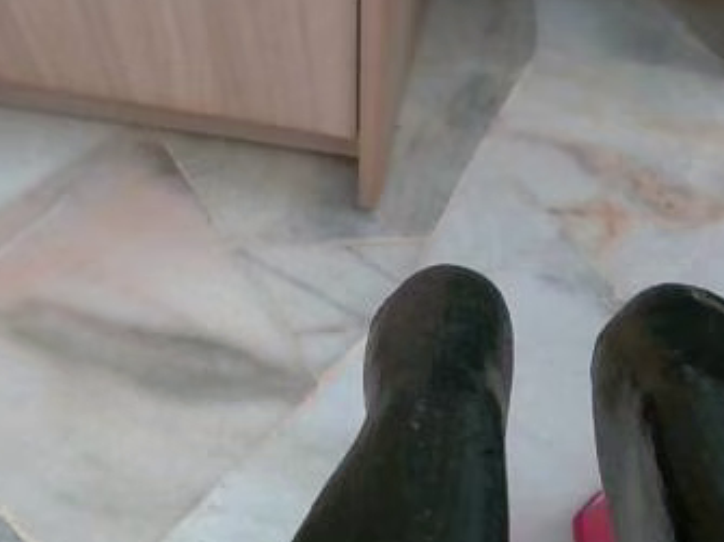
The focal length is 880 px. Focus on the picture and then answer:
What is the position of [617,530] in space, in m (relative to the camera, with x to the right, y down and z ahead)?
(0.025, 0.025, 0.082)

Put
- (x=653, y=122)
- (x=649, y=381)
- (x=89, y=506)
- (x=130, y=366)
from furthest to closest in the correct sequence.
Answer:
(x=653, y=122), (x=130, y=366), (x=89, y=506), (x=649, y=381)

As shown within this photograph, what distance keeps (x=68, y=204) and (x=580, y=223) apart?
0.451 m

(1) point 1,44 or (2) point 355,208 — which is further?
(2) point 355,208

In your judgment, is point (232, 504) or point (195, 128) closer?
point (232, 504)

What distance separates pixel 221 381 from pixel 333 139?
21.7 cm

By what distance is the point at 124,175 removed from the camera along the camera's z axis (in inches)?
31.98

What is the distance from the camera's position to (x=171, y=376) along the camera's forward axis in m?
0.704

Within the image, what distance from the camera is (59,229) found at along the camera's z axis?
77.8 centimetres

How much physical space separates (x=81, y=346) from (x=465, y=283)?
664mm

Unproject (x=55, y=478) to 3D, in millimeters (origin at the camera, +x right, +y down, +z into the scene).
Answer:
(-217, 149, 659)

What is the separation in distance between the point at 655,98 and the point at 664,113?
2.2 cm

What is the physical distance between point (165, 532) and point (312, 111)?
334 mm

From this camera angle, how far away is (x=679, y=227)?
2.623 ft

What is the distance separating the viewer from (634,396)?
0.253 feet

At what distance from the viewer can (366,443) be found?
0.078 metres

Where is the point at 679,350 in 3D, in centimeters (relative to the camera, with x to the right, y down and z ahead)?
(2.9, 0.7, 7.8)

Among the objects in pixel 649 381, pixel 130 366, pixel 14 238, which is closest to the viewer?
pixel 649 381

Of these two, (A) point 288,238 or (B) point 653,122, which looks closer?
(A) point 288,238

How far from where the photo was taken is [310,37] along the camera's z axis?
2.113 feet

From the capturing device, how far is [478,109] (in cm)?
87.3

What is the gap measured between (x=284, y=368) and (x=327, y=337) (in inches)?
1.70

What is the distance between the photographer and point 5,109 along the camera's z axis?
0.848 metres
